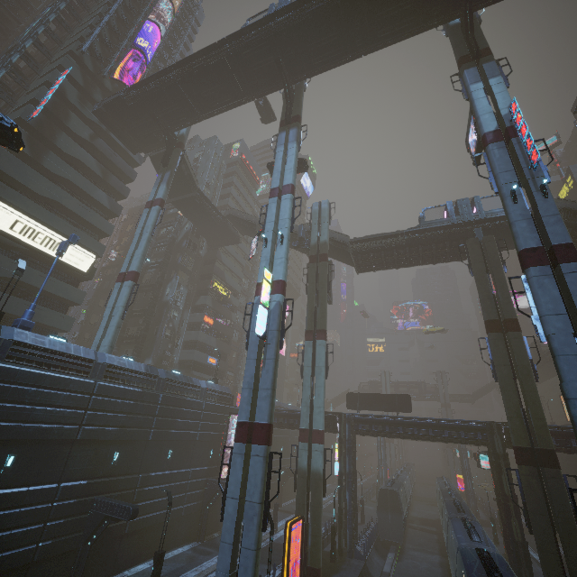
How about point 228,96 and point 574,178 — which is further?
point 574,178

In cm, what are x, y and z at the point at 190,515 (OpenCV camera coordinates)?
(-912, 2115, 2691)

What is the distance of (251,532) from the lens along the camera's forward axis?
14.0 metres

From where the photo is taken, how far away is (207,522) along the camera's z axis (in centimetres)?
2886

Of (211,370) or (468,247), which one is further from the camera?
(211,370)

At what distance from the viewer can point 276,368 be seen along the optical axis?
57.4 feet

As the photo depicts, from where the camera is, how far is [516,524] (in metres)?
23.0

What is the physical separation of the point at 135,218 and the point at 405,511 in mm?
62076

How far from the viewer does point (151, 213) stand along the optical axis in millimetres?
30375

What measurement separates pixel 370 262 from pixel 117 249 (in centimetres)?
4521

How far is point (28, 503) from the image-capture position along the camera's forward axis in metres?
16.0

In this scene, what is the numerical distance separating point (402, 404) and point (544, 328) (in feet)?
81.1

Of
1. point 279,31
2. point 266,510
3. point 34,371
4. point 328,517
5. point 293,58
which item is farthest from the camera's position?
point 328,517

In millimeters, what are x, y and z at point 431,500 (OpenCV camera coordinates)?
(30539, 45375, 61656)

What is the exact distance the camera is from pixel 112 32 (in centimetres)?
3856

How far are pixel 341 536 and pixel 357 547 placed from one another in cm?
179

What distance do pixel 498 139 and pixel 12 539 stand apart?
35.9 metres

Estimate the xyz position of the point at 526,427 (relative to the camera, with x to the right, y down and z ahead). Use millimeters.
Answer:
(16480, 9626, 19938)

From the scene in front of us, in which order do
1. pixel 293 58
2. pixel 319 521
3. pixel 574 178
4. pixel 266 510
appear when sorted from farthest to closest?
pixel 574 178 > pixel 293 58 > pixel 319 521 > pixel 266 510

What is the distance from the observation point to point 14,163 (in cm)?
2670

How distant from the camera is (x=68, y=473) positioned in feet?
59.4

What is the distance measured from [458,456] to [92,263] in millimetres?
69287

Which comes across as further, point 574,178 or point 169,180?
point 574,178
